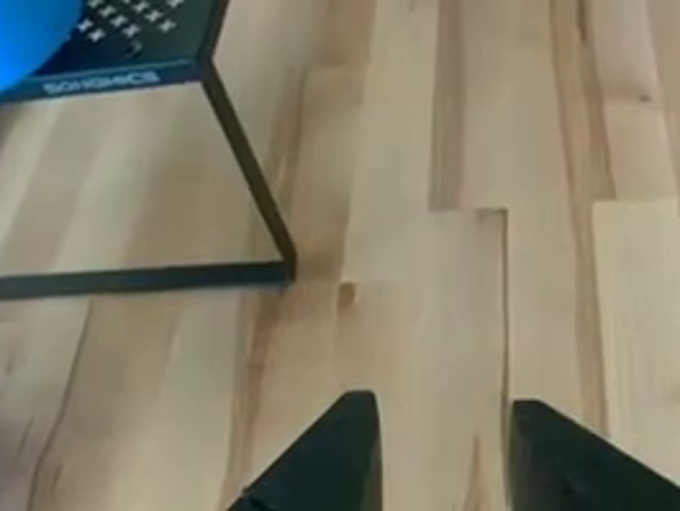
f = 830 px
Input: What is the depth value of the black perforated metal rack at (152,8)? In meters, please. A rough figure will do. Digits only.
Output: 0.36
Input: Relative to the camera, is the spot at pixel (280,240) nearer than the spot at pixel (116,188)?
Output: yes
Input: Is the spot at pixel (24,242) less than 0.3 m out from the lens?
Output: no
